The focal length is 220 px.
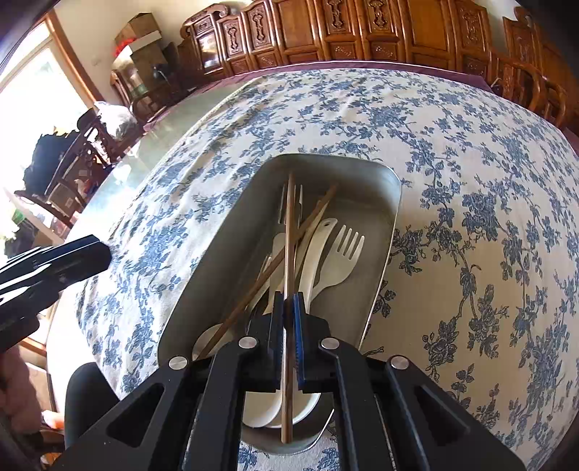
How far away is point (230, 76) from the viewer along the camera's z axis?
1.212m

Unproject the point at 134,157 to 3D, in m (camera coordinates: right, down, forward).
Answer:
(-0.477, -0.271, 0.532)

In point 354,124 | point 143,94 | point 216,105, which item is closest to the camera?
point 354,124

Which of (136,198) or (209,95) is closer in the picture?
(136,198)

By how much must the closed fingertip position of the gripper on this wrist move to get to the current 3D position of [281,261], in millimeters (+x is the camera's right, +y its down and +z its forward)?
(-7, -23, 53)

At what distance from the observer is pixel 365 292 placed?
162mm

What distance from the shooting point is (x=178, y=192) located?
1.021ft

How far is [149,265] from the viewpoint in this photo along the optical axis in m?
0.249

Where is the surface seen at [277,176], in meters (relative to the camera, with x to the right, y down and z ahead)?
(-0.010, -0.064, 0.205)

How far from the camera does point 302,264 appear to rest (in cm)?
16.6

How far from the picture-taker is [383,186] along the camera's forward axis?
0.167 metres

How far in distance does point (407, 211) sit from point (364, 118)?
7.49 inches

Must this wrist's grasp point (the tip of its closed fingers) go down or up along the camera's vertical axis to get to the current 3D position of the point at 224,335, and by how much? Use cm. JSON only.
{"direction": "down", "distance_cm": 3.6}

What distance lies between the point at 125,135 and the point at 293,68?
4.288 feet

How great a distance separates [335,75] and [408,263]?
0.509 m

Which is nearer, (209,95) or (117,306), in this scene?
(117,306)

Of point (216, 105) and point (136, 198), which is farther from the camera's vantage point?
point (216, 105)

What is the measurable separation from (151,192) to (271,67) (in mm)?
1211

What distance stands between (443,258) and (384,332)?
82 mm

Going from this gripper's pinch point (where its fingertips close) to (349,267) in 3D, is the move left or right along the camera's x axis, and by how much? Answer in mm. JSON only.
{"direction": "right", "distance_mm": 46}

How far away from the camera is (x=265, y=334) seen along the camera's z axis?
0.282 feet

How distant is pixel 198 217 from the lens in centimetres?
26.3

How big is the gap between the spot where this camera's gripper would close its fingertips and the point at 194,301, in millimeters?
74

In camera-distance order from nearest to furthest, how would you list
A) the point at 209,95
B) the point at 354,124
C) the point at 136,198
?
the point at 354,124, the point at 136,198, the point at 209,95

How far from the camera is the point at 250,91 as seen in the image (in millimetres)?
468

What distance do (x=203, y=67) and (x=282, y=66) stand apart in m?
0.725

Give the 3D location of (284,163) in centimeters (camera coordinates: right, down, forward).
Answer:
(-0.3, -7.5, 19.8)
